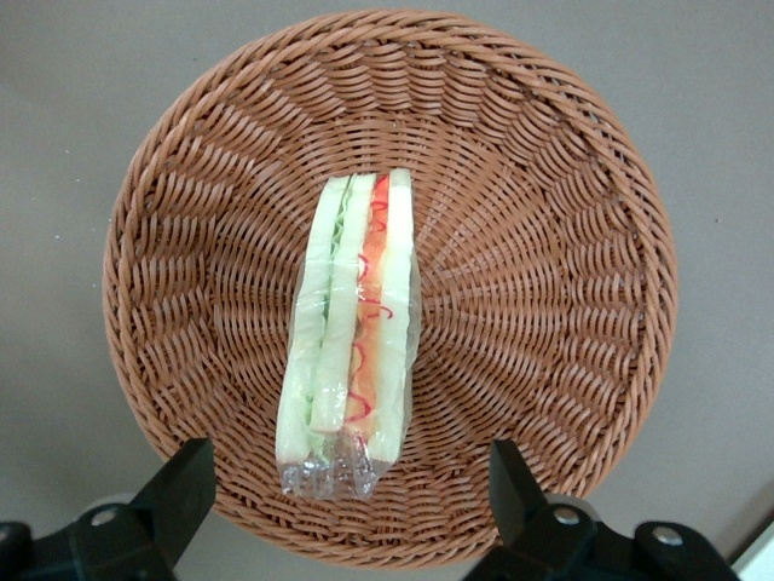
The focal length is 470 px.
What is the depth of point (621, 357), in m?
0.25
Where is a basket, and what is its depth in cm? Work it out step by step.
Pixel: (544, 219)
Endpoints: (140, 427), (631, 147)
Apparent size = sqrt((631 - 140)^2 + (427 - 147)^2) = 565 px
Real size ≈ 29.0 cm
Distance from the camera = focal length * real size / apparent size = 470 * 29.0 / 565 = 24.1 cm
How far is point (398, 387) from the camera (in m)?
0.19
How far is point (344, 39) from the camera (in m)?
0.21
